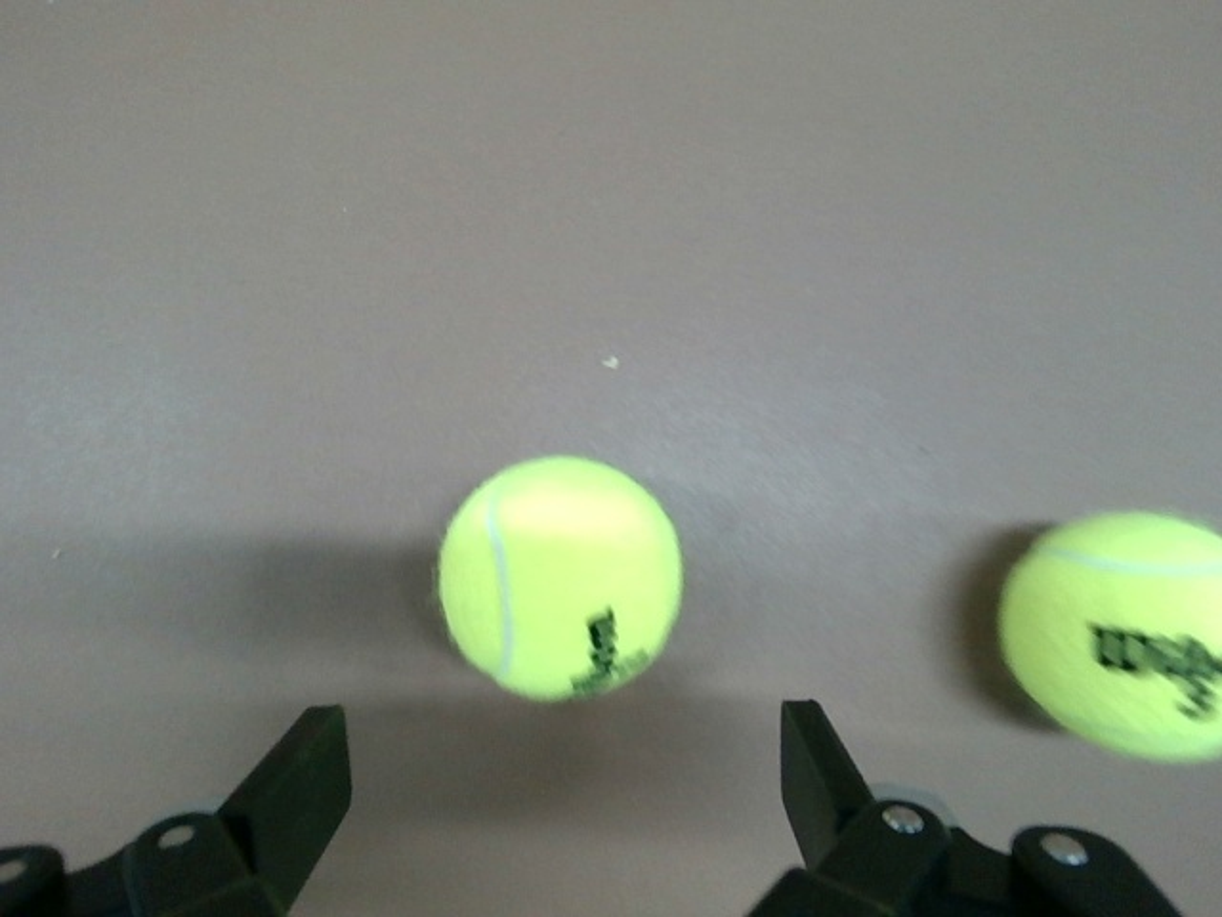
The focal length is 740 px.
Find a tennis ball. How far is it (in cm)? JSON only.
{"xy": [562, 562], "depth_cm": 18.7}
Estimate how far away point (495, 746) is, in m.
0.234
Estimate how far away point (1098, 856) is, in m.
0.096
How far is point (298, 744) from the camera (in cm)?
13.4
